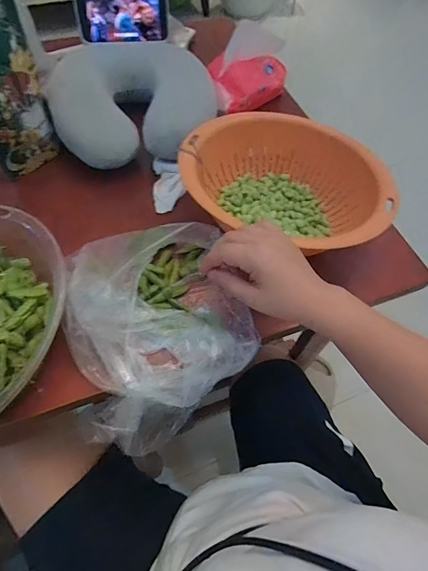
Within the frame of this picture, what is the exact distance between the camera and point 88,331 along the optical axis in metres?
0.389

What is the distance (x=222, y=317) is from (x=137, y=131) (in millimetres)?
317

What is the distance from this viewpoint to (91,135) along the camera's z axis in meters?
0.541

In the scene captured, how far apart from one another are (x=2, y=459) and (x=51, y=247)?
0.306 meters

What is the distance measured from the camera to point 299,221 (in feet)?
1.624

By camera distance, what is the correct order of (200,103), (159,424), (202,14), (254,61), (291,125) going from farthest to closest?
(202,14) → (254,61) → (200,103) → (291,125) → (159,424)

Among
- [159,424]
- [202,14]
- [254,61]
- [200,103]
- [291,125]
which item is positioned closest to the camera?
[159,424]

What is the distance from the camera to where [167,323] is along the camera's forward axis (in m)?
0.425

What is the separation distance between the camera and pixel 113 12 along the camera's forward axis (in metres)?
0.586

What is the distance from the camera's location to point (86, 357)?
392mm

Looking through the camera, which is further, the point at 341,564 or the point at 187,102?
the point at 187,102

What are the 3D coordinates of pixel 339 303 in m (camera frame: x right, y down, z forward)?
(0.121, 0.018, 0.345)

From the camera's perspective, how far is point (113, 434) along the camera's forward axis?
408 millimetres

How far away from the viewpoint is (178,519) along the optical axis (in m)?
0.456

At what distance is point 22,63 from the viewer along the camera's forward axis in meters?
0.488

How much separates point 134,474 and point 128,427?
7.28 inches

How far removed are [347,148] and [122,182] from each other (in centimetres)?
33.7

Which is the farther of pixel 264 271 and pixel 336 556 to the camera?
pixel 264 271

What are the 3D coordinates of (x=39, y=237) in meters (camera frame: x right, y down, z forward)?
(-0.193, -0.053, 0.395)

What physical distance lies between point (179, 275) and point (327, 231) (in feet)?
0.712

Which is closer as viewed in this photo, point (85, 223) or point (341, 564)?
point (341, 564)

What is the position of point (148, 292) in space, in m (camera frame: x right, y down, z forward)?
(-0.081, 0.009, 0.442)

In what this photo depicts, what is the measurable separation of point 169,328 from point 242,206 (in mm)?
205
